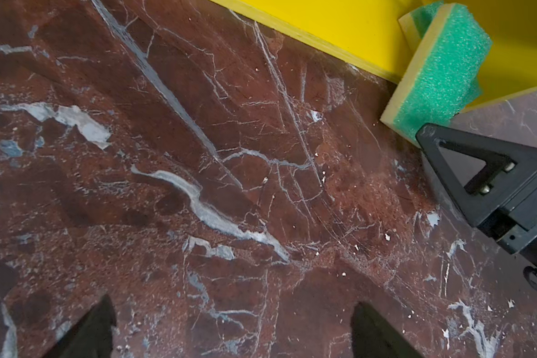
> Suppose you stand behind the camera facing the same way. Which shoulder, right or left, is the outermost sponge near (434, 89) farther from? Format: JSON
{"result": "left"}
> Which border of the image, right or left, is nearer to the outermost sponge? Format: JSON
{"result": "right"}
